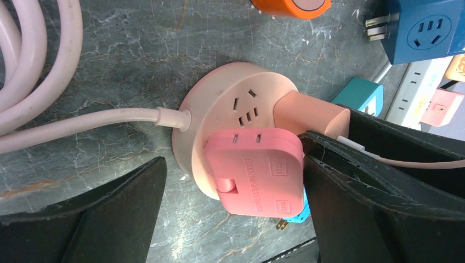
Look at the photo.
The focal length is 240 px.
Measured left/right from the fingertips, the round pale-pink socket sits 0.7 cm to the left.
Depth-wise, along the approach, the round pale-pink socket lies in front of the fingers by 2.4 cm.
Seen from the wrist camera, the square pink plug is offset from the fingertips by 1.4 cm to the right.
